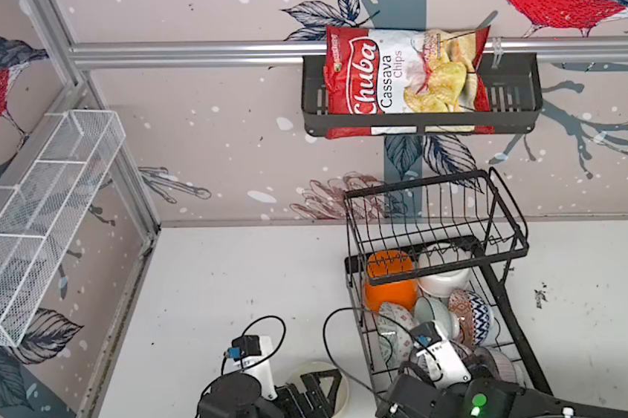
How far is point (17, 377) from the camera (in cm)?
83.9
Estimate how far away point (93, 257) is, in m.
1.024
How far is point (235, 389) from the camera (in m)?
0.617
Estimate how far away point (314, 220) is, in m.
1.263
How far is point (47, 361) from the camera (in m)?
0.915
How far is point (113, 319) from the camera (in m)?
1.131
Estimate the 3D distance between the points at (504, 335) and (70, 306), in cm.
80.1
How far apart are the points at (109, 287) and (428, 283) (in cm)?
67.5
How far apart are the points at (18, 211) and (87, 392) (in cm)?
39.7
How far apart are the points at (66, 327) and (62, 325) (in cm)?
1.2
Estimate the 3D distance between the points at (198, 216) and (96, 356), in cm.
37.8
